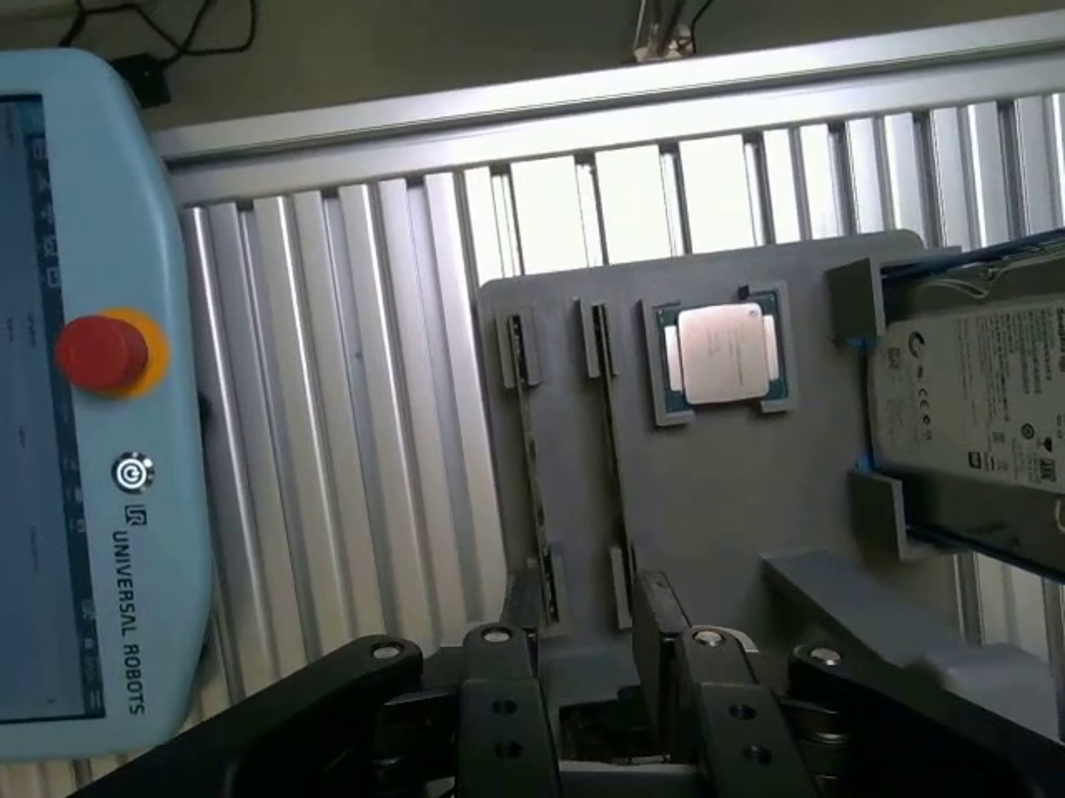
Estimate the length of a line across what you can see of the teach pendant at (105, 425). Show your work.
True size ≈ 28.8 cm
Opposite edges: (105, 62), (105, 753)
Size in the image = 753 - 62 = 691 px
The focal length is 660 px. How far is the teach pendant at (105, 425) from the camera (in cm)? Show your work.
Depth = focal length * true size / size in the image = 660 * 28.8 / 691 = 27.5 cm
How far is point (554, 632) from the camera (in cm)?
28.8
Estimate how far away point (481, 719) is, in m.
0.083
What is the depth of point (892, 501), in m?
0.267
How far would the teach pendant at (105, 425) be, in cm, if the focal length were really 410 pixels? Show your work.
Depth = focal length * true size / size in the image = 410 * 28.8 / 691 = 17.1 cm
